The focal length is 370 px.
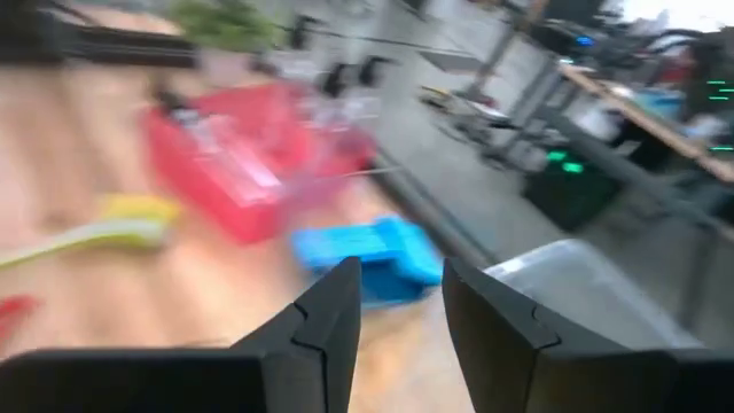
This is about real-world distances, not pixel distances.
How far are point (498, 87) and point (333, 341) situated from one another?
4236mm

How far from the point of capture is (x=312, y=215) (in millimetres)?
504

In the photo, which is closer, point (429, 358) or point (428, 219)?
point (429, 358)

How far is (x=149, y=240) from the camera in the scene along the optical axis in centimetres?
36.3

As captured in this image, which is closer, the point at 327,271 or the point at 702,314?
the point at 327,271

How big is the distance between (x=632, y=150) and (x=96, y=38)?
126.33 inches

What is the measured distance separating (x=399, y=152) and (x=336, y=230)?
7.317 feet

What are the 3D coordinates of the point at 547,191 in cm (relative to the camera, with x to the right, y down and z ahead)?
(133.7, -12.1, 274.9)

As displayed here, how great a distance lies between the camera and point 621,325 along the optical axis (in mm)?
377

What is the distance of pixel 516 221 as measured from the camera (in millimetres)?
2577

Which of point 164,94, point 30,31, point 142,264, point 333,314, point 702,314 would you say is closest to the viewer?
point 333,314

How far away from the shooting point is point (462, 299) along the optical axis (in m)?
0.09

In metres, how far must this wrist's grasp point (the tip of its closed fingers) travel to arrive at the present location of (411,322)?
0.36

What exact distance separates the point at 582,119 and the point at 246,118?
3.17 meters

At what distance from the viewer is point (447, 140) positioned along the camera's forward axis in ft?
10.22

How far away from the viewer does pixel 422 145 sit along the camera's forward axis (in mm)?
2857

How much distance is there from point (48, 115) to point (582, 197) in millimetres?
2869

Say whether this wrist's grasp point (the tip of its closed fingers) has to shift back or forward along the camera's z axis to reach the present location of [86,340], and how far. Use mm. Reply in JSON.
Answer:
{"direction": "forward", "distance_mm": 187}

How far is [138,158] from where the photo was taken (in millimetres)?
449

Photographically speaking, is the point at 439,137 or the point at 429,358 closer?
the point at 429,358

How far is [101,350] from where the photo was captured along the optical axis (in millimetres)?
36

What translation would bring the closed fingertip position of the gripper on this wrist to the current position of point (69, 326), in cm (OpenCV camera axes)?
(-24.9, 7.7, 18.9)

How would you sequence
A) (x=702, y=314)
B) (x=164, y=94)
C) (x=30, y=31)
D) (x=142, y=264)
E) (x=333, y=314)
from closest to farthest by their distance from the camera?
(x=333, y=314) < (x=142, y=264) < (x=164, y=94) < (x=30, y=31) < (x=702, y=314)

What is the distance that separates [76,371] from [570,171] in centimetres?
299.4

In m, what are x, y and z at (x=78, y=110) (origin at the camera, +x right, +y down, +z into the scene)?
(-0.362, -0.122, 0.466)

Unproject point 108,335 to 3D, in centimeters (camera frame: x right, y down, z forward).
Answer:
(-21.2, 10.5, 30.4)

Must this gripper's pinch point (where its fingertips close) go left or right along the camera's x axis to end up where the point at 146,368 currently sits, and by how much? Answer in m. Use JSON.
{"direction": "left", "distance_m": 0.032}
